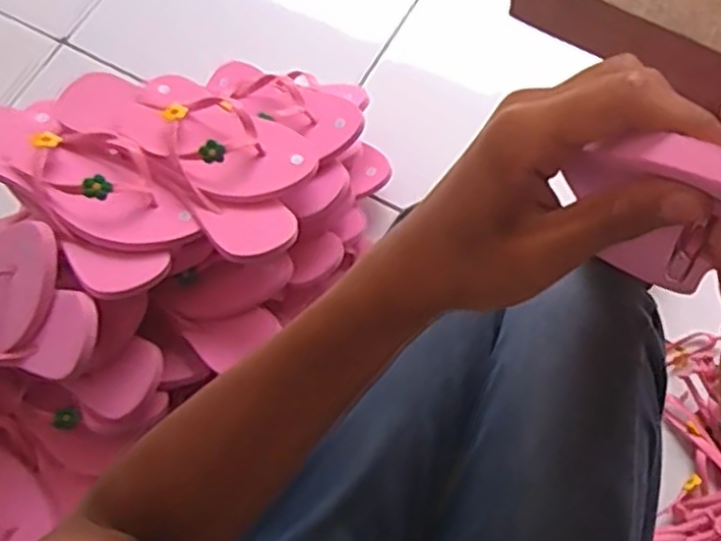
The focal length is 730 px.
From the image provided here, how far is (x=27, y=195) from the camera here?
673mm

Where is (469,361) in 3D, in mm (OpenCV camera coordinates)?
(78, 64, 513)

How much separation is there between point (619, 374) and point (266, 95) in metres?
0.477

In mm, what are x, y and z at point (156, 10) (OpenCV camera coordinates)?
(-286, -370, 1060)

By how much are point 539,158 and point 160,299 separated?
52.6 cm

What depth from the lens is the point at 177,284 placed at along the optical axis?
0.707m

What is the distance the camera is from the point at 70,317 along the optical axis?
0.650m

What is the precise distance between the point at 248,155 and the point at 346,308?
40.2cm

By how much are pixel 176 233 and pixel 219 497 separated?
1.131ft

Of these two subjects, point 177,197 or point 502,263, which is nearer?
point 502,263

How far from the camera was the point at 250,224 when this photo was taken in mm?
676

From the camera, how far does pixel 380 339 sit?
12.43 inches

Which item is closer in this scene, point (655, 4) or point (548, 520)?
point (655, 4)

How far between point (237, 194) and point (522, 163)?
46.5 cm

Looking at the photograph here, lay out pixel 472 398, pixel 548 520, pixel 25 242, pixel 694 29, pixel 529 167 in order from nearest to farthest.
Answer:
pixel 529 167, pixel 694 29, pixel 548 520, pixel 472 398, pixel 25 242

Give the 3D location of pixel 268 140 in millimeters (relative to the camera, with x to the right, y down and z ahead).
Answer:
(-84, -123, 699)

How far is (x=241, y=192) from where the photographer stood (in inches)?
26.73

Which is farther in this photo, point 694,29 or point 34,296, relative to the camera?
point 34,296

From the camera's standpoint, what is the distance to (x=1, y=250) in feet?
2.178

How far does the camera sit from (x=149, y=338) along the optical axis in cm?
71.1

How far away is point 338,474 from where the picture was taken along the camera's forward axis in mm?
500

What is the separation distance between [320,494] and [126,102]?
403 mm

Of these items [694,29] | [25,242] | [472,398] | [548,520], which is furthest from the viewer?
[25,242]
